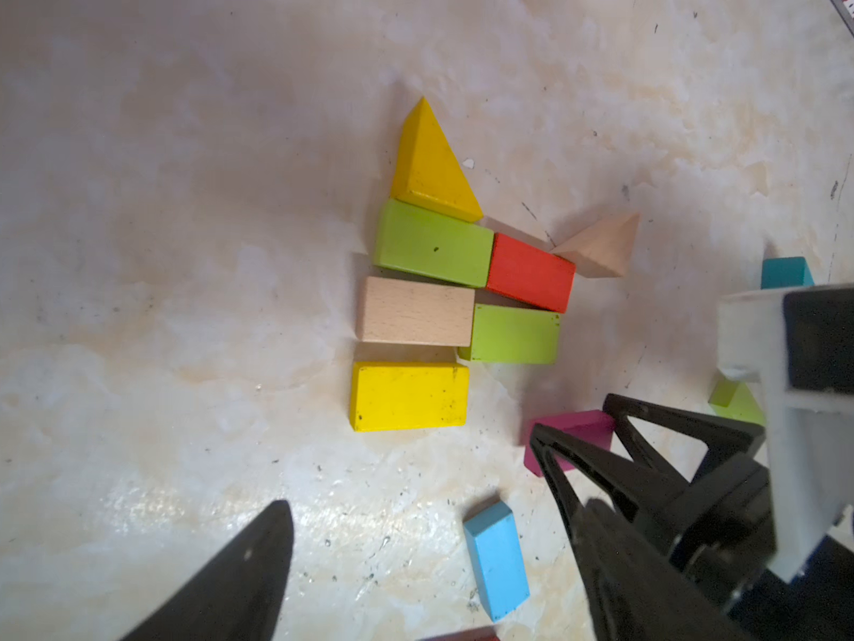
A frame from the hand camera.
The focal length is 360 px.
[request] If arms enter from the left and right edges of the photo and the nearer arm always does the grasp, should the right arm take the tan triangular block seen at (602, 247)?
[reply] yes
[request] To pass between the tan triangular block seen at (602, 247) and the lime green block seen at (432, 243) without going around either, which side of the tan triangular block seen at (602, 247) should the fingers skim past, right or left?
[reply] left
